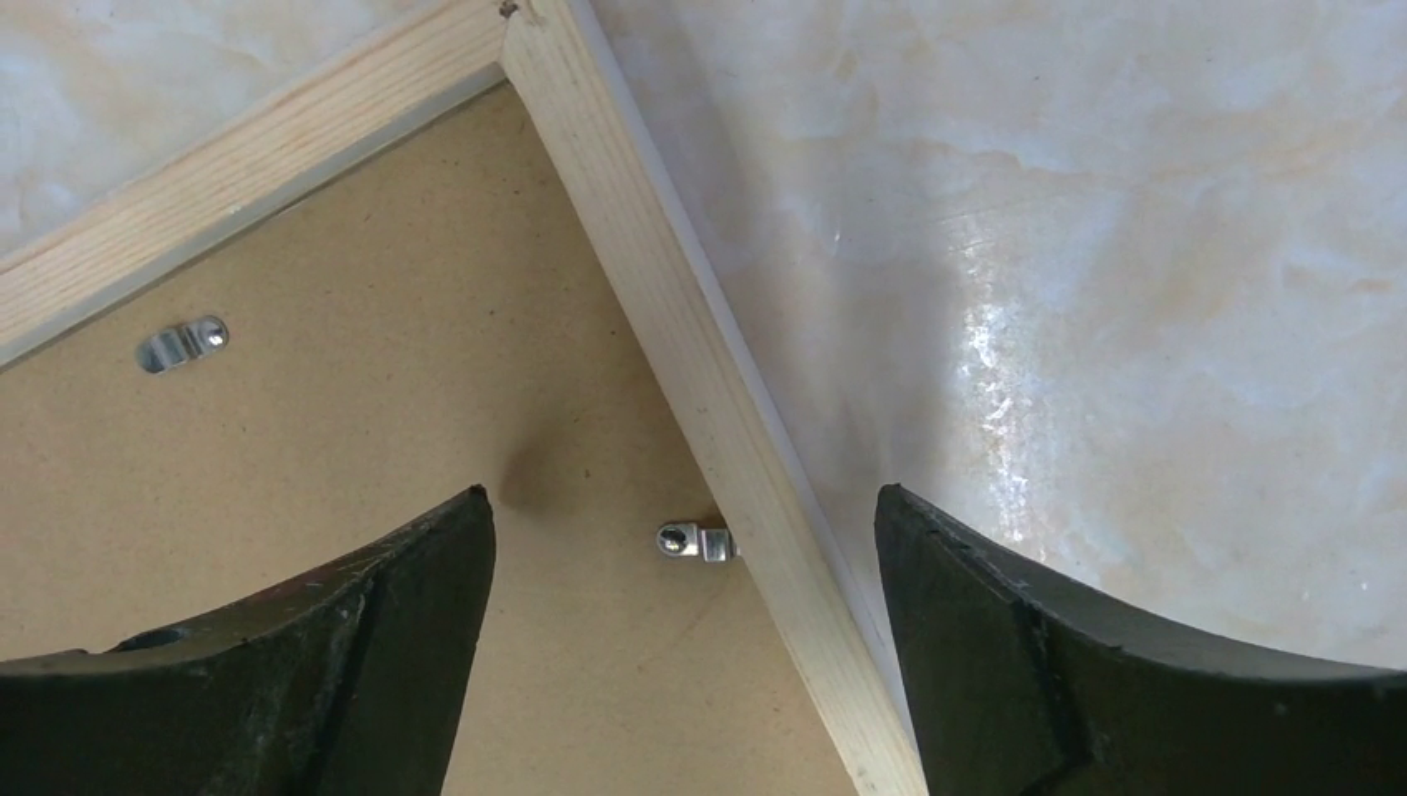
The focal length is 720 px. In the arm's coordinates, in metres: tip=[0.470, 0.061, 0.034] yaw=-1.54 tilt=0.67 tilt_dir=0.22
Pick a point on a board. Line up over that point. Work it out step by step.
Board: pixel (415, 431)
Going straight down, the gripper lands at: (690, 490)
Gap right in the image: about -0.062 m
Gap up in the image: about 0.011 m
Image right, in the arm's axes = (cos(yaw), sin(yaw)) = (cos(-1.54), sin(-1.54)) = (0.031, -1.000)
Image up, in the arm's axes = (-sin(yaw), cos(yaw)) = (1.000, 0.031)
Move = gap right * image right + gap up * image up = -0.062 * (0.031, -1.000) + 0.011 * (1.000, 0.031) = (0.009, 0.062) m
Goal = tip + move = (0.470, 0.061) + (0.009, 0.062) = (0.479, 0.123) m
Length of the move = sqrt(0.009^2 + 0.062^2) = 0.063 m
Already lined up (within 0.02 m)? 0.063 >= 0.02, so no
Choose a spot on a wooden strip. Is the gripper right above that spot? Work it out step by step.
Wooden strip: pixel (699, 367)
Going straight down, the gripper lands at: (690, 490)
Gap right in the image: about 0.004 m
Gap up in the image: about 0.029 m
Image right, in the arm's axes = (cos(yaw), sin(yaw)) = (cos(-1.54), sin(-1.54)) = (0.031, -1.000)
Image up, in the arm's axes = (-sin(yaw), cos(yaw)) = (1.000, 0.031)
Move = gap right * image right + gap up * image up = 0.004 * (0.031, -1.000) + 0.029 * (1.000, 0.031) = (0.029, -0.003) m
Goal = tip + move = (0.470, 0.061) + (0.029, -0.003) = (0.499, 0.058) m
Length of the move = sqrt(0.029^2 + (-0.003)^2) = 0.029 m
Lined up (within 0.02 m)? 0.029 >= 0.02, so no
